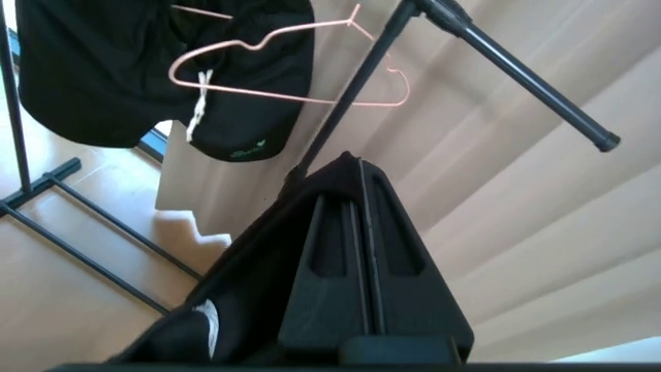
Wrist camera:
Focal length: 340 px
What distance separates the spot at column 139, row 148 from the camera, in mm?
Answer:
1449mm
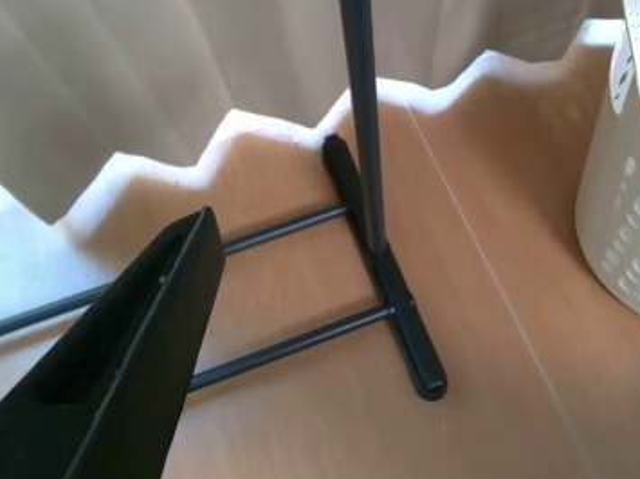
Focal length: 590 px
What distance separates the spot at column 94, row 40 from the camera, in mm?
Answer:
655mm
